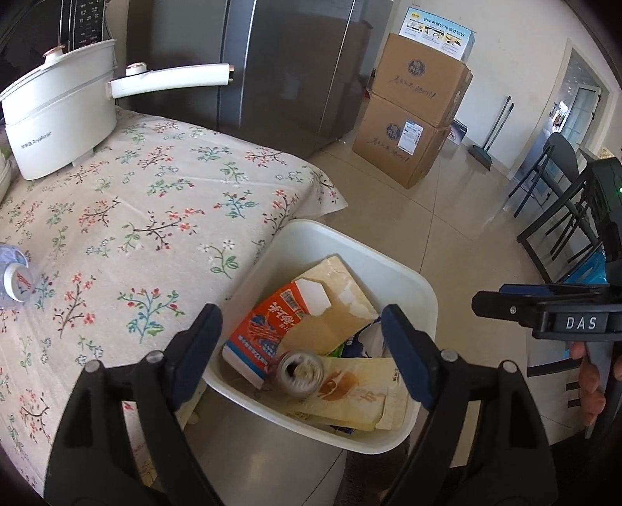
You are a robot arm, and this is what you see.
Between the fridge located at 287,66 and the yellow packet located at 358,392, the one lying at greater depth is the fridge.
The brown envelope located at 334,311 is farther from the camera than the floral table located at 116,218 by 13.4 centimetres.
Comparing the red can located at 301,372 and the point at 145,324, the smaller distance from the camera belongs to the point at 145,324.
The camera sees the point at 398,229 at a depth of 74.6 centimetres.
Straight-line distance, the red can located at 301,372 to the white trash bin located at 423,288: 18.5 centimetres.
